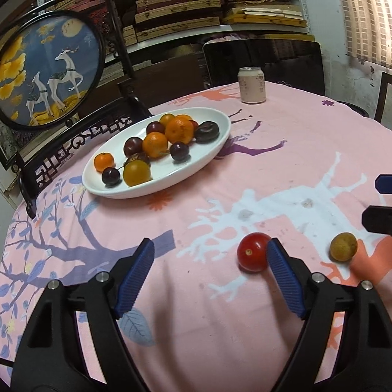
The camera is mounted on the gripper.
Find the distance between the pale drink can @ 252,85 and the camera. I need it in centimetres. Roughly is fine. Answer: 36
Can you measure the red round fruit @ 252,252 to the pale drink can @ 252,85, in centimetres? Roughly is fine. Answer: 39
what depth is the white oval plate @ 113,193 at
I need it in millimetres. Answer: 197
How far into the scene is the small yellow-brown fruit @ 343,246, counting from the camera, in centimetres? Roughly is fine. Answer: 11
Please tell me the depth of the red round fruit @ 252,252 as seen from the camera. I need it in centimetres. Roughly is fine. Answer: 12
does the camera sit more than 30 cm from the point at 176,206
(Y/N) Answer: N
